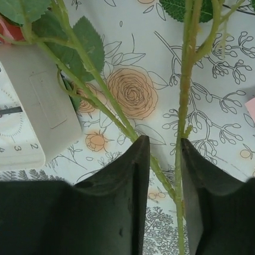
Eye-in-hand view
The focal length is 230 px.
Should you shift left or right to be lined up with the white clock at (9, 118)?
Left, no doubt.
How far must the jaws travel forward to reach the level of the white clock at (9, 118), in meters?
0.021 meters.
